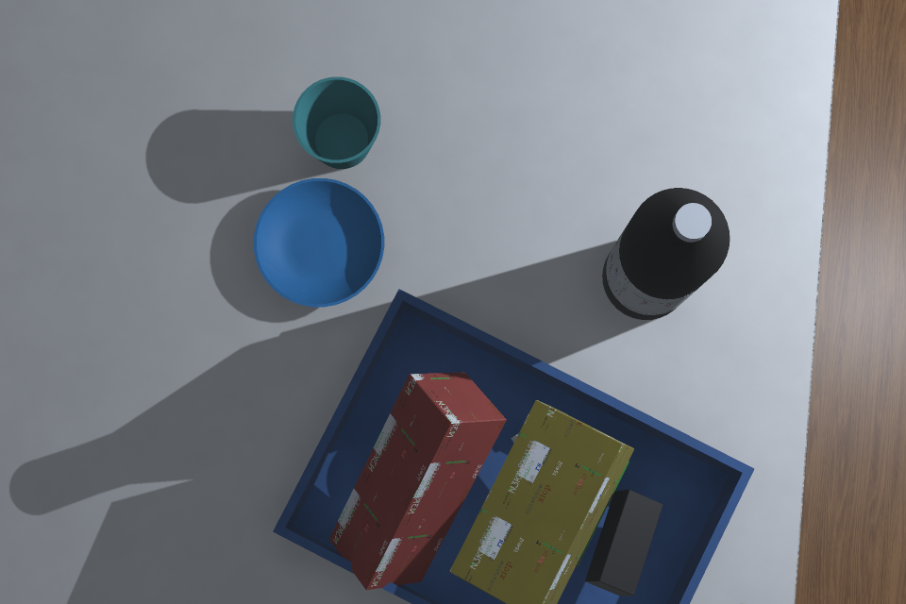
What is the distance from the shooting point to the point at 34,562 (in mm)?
1601

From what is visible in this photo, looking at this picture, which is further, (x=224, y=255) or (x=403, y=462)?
(x=224, y=255)

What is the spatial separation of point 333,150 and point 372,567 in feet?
1.41

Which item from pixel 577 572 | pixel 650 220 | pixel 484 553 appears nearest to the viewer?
pixel 650 220

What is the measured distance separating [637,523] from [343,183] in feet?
1.45

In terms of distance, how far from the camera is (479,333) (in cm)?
155.9

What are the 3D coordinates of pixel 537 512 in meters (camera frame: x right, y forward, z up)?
(0.077, 1.481, -0.192)

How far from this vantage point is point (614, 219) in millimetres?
1651

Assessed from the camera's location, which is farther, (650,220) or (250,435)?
(250,435)

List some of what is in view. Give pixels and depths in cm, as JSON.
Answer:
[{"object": "cup", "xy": [337, 121], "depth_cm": 165.8}, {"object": "bowl", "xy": [319, 243], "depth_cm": 164.1}]

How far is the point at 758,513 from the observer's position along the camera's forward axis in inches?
63.50

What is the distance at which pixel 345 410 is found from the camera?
60.95 inches

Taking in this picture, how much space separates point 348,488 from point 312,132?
1.180 feet

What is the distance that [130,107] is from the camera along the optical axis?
1662 mm

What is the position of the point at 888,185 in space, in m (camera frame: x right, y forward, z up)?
(0.620, 2.313, 0.166)

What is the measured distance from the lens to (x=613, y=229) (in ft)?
5.41

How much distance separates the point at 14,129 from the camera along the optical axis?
1.66 meters

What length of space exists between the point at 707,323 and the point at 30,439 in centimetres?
68.6
